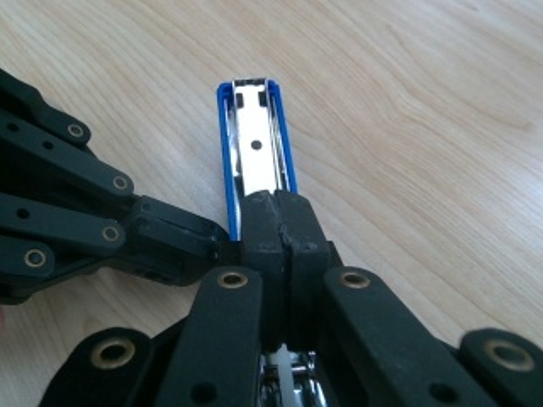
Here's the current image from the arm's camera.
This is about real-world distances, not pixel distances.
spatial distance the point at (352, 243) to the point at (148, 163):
100 millimeters
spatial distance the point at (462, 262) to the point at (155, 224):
131 millimeters
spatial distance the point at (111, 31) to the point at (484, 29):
226 millimeters
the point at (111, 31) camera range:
210 millimeters
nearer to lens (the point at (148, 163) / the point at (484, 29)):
the point at (148, 163)
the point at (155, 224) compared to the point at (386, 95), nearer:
the point at (155, 224)
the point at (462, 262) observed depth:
163 millimeters
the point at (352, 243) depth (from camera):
162 millimeters
